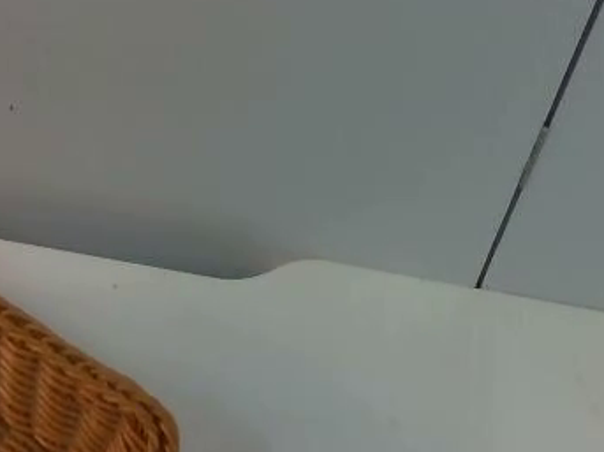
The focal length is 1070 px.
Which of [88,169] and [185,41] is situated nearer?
[185,41]

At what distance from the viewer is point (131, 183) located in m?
0.64

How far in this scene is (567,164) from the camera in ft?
1.95

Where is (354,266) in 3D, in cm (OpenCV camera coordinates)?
(3.4, 2.6, 68.2)

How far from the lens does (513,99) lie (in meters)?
0.56

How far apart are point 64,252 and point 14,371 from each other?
127 millimetres

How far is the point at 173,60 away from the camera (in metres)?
0.56

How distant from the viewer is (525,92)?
0.56 m

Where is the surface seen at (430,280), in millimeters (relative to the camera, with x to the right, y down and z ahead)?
(82, 35, 684)

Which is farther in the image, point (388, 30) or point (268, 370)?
point (268, 370)

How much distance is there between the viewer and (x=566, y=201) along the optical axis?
2.021 feet

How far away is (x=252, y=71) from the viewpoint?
0.56m

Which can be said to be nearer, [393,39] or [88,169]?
[393,39]

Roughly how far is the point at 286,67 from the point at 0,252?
0.21 m

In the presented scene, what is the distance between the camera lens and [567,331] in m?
0.68

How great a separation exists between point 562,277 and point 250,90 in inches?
9.34

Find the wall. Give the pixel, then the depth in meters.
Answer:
(268,32), 0.545 meters

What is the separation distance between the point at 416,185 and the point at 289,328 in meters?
0.12
